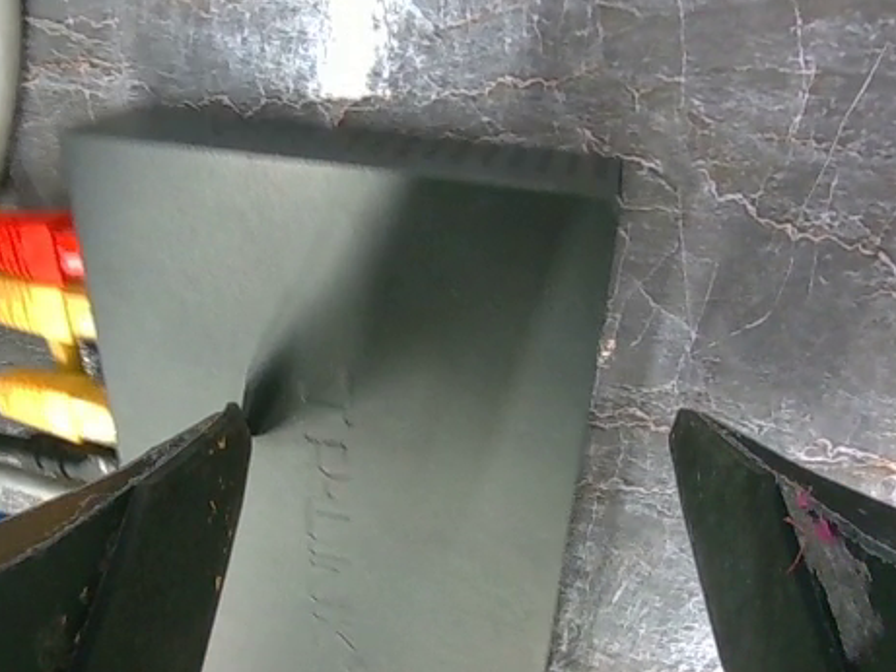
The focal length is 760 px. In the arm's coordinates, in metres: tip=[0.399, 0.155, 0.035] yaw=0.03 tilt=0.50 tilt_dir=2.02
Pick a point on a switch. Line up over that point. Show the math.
Switch: pixel (356, 441)
Spot straight below the gripper: (458, 430)
Offset right in the image ~ -0.019 m
Offset up in the image ~ -0.001 m
Image right, in the arm's axes = (cos(yaw), sin(yaw)) = (cos(0.03), sin(0.03)) = (1.000, 0.030)
Image up, in the arm's axes = (-sin(yaw), cos(yaw)) = (-0.030, 1.000)
Move = offset right * image right + offset up * image up = -0.019 * (1.000, 0.030) + (-0.001) * (-0.030, 1.000) = (-0.019, -0.002) m
Goal = tip + move = (0.399, 0.155) + (-0.019, -0.002) = (0.380, 0.153) m
Length of the move = sqrt((-0.019)**2 + (-0.002)**2) = 0.019 m
Lined up to begin with (within 0.02 m)? 0.019 < 0.02, so yes
